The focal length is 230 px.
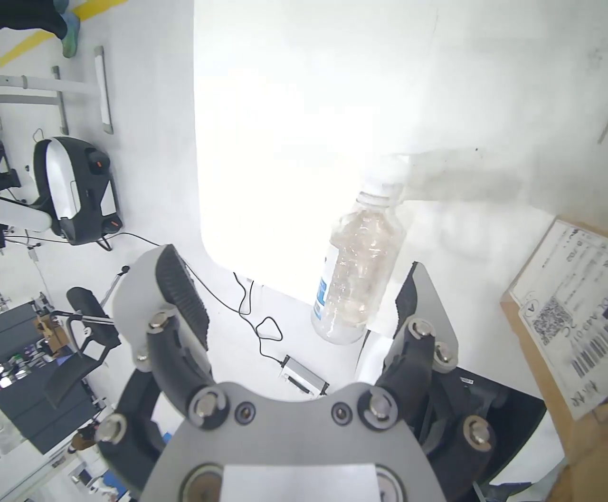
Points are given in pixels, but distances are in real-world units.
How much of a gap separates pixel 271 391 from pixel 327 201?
5.039 feet

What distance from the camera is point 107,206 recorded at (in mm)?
1481

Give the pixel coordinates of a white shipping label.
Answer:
[563,303]

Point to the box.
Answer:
(589, 447)

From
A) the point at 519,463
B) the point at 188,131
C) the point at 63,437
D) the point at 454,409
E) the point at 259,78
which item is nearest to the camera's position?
the point at 454,409

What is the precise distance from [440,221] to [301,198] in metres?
0.152

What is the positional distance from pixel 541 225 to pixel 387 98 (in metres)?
0.178

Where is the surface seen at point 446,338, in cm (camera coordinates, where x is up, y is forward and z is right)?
(-3.3, 8.5, 5.8)

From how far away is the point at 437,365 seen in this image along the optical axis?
78 millimetres

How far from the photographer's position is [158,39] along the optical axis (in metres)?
0.989

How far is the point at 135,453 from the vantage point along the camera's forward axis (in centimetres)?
6.0

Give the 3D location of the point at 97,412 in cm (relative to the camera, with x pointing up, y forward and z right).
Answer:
(-323.8, 424.7, -404.7)

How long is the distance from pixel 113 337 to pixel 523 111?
6.286ft

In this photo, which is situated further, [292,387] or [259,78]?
[292,387]

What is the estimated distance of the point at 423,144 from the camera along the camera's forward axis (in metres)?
0.205

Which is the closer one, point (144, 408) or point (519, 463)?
point (144, 408)

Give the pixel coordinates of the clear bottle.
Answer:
[353,271]

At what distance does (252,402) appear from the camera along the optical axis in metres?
0.060

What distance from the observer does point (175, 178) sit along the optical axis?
4.048 ft

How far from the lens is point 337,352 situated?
112.8 centimetres
